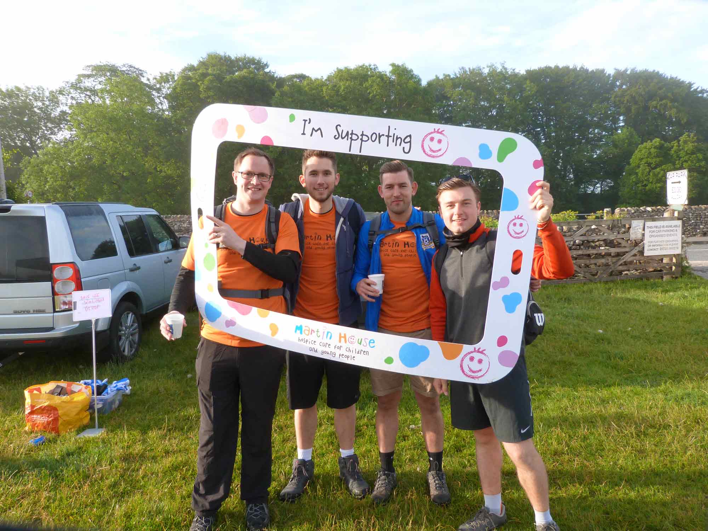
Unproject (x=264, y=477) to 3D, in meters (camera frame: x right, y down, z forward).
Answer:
(-0.55, 1.31, 2.61)

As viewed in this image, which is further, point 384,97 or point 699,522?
point 384,97

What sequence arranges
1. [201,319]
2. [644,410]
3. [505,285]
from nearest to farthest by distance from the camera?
[505,285] → [201,319] → [644,410]

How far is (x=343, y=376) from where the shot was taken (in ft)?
9.30

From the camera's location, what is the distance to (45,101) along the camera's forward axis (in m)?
39.8

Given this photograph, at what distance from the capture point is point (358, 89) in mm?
16703

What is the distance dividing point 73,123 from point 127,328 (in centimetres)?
2786

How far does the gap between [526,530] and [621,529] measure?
1.88 ft

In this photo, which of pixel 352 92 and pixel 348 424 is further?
pixel 352 92

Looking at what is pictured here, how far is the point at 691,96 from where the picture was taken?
1849 inches

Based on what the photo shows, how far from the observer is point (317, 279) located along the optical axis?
273 cm

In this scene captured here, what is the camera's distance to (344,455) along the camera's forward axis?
3041 millimetres

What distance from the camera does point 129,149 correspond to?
87.1ft

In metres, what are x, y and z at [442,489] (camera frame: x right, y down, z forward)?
(0.58, 1.48, 2.79)

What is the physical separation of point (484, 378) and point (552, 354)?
3.87m

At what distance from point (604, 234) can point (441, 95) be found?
2954 cm

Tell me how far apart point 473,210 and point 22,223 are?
492cm

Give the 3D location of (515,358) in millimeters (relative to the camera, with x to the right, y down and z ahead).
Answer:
(858, 491, 2244)

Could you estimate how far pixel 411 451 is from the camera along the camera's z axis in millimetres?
3402

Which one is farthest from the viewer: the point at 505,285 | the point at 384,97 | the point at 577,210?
the point at 577,210

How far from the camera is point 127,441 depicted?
11.6 feet

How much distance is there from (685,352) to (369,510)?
16.1 feet

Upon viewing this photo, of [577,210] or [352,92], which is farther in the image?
[577,210]
